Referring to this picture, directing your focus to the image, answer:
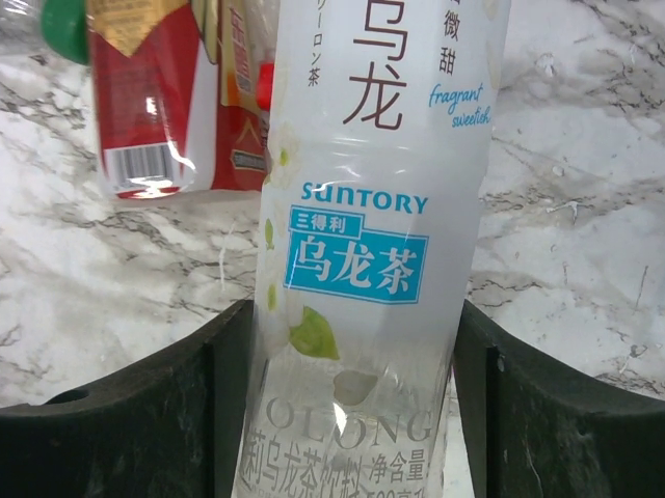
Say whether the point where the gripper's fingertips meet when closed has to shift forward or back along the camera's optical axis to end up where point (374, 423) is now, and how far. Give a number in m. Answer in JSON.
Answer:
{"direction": "back", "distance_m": 0.034}

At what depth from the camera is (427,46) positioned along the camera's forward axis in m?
0.10

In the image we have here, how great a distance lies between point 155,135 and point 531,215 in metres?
0.18

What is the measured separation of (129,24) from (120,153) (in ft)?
0.17

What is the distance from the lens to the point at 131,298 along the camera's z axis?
27.8 cm

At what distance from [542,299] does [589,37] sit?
0.13 m

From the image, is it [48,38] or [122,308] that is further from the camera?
[122,308]

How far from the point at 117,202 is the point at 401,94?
21.8 cm

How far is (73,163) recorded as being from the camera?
27.6 centimetres

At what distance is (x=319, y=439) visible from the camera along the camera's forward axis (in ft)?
0.38

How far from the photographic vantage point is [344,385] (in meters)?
0.11

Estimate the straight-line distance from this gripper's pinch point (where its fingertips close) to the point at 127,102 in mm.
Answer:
127

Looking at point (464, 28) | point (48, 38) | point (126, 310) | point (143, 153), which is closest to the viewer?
point (464, 28)

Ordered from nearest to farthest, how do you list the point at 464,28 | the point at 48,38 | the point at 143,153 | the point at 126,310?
the point at 464,28, the point at 143,153, the point at 48,38, the point at 126,310

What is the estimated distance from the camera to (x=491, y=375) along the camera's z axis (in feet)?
0.30

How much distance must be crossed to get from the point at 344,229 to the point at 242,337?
46 millimetres

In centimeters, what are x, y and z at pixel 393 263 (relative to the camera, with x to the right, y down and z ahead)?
(1.5, 0.3, 11.0)

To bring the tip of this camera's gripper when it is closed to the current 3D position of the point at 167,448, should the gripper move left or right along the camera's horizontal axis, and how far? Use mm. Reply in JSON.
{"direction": "left", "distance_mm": 36}

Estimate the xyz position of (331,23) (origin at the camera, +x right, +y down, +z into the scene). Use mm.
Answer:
(0, -54, 107)

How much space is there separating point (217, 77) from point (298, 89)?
93 millimetres

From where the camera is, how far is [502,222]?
227 millimetres

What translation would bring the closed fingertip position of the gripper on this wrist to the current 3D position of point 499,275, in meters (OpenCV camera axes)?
(0.081, -0.005, 0.081)

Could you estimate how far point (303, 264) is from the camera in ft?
0.37

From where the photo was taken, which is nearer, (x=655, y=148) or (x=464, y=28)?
(x=464, y=28)

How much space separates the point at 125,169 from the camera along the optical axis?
0.19 metres

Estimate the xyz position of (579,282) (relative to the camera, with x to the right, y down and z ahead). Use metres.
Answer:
(0.128, 0.017, 0.222)

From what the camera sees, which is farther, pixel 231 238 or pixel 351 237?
pixel 231 238
